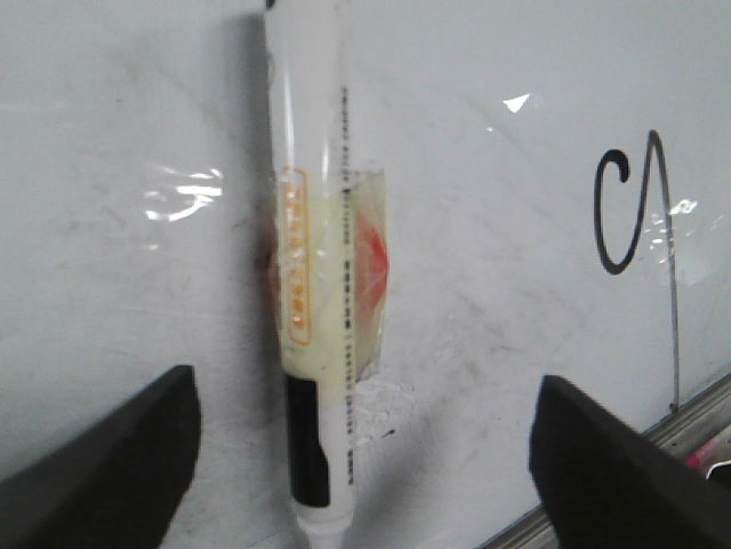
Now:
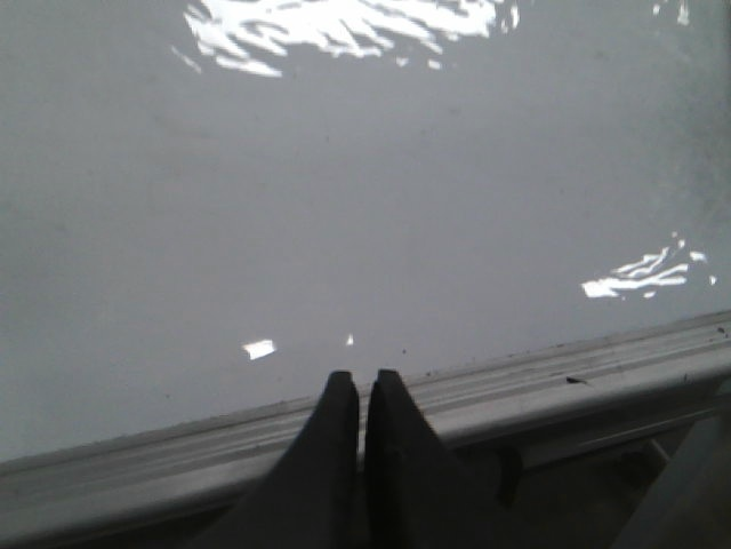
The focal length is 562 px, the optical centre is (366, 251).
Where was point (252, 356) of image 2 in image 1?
out of view
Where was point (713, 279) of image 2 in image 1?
out of view
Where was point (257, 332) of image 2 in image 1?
out of view
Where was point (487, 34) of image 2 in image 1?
out of view
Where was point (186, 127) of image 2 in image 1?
out of view
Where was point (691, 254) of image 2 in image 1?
out of view
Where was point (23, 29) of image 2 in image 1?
out of view
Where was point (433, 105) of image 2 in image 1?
out of view
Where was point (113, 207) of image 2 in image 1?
out of view
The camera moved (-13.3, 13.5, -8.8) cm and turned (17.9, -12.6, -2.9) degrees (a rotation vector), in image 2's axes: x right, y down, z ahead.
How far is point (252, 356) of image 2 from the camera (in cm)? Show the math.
Match in image 1: out of view, so can't triangulate
Depth ~ 15.6 cm
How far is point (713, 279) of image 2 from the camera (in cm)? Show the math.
Match in image 1: out of view, so can't triangulate
Depth ~ 19.9 cm
